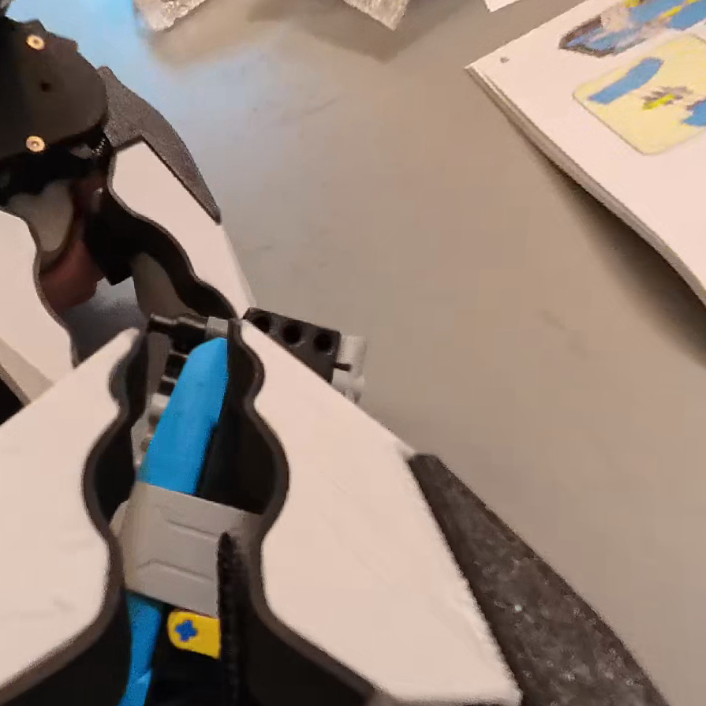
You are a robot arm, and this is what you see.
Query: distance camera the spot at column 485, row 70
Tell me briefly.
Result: Roughly 30.6 cm from the viewpoint.
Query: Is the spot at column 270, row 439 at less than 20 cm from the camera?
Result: Yes
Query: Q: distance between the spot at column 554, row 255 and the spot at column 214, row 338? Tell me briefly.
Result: My estimate is 13.1 cm.
